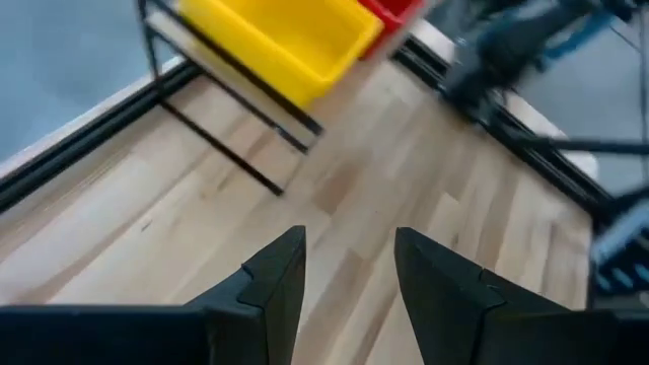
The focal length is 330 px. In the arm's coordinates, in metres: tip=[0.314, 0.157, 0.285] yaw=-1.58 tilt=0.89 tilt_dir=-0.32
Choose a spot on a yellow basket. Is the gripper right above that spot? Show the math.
Yellow basket: pixel (298, 40)
Where the gripper would land: (240, 323)
Gap right in the image ≈ 0.009 m
Gap up in the image ≈ 0.281 m
Image right, in the arm's axes = (cos(yaw), sin(yaw)) = (cos(-1.58), sin(-1.58)) = (-0.009, -1.000)
Image up, in the arm's axes = (-sin(yaw), cos(yaw)) = (1.000, -0.009)
Move = gap right × image right + gap up × image up = 0.009 × (-0.009, -1.000) + 0.281 × (1.000, -0.009) = (0.281, -0.012) m
Target = tip + move = (0.314, 0.157) + (0.281, -0.012) = (0.595, 0.145) m
Distance to move = √(0.281² + (-0.012)²) = 0.281 m
Lined up (within 0.02 m)? 0.281 ≥ 0.02, so no
